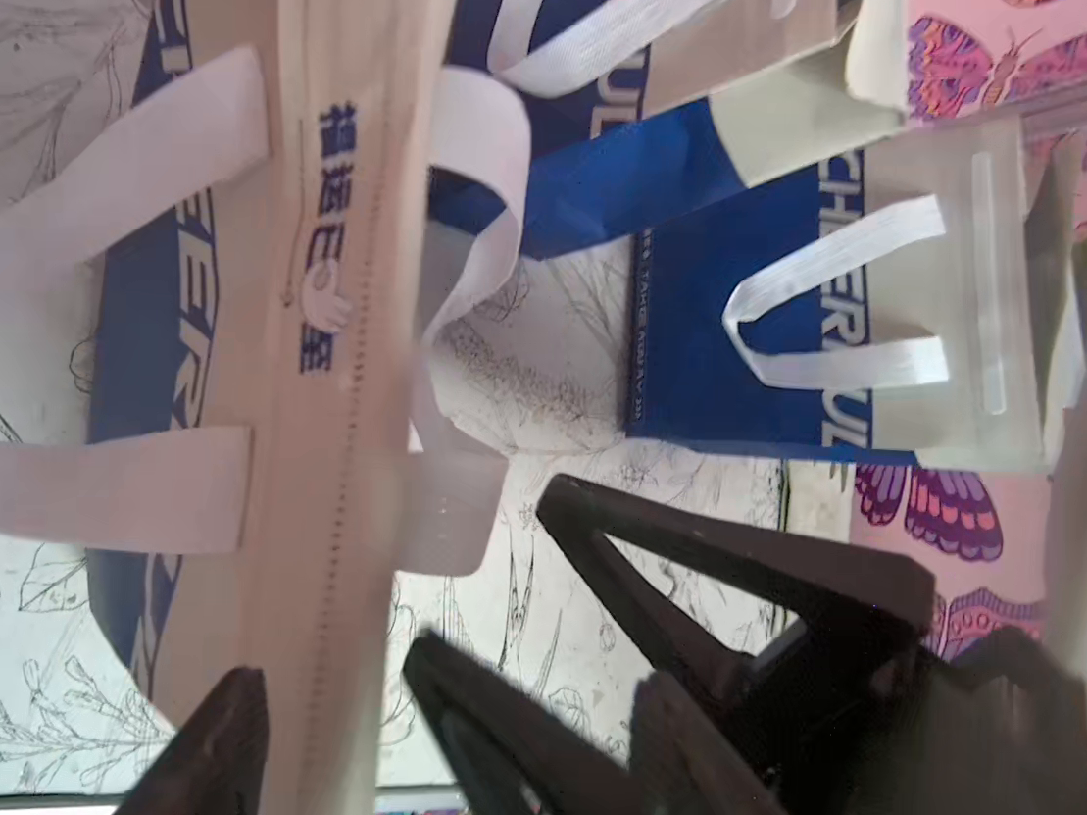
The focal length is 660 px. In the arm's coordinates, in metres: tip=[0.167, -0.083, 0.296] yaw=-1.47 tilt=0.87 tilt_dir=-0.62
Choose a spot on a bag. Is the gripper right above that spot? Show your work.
Bag: at (328, 248)
Spot straight below the gripper: (315, 638)
Offset right in the image ≈ 0.000 m
Offset up in the image ≈ 0.073 m
Image right, in the arm's axes = (cos(yaw), sin(yaw)) = (cos(-1.47), sin(-1.47)) = (0.101, -0.995)
Image up, in the arm's axes = (-sin(yaw), cos(yaw)) = (0.995, 0.101)
Move = offset right · image right + offset up · image up = 0.000 · (0.101, -0.995) + 0.073 · (0.995, 0.101) = (0.073, 0.007) m
Target = tip + move = (0.167, -0.083) + (0.073, 0.007) = (0.240, -0.076) m
Length of the move = √(0.073² + 0.007²) = 0.073 m
Lined up (within 0.02 m)? 0.073 ≥ 0.02, so no
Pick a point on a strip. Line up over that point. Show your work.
Strip: at (333, 388)
Spot straight below the gripper: (315, 638)
Offset right in the image ≈ 0.001 m
Offset up in the image ≈ 0.045 m
Image right, in the arm's axes = (cos(yaw), sin(yaw)) = (cos(-1.47), sin(-1.47)) = (0.101, -0.995)
Image up, in the arm's axes = (-sin(yaw), cos(yaw)) = (0.995, 0.101)
Move = offset right · image right + offset up · image up = 0.001 · (0.101, -0.995) + 0.045 · (0.995, 0.101) = (0.045, 0.004) m
Target = tip + move = (0.167, -0.083) + (0.045, 0.004) = (0.212, -0.079) m
Length of the move = √(0.045² + 0.004²) = 0.045 m
Lined up to begin with (within 0.02 m)? 0.045 ≥ 0.02, so no
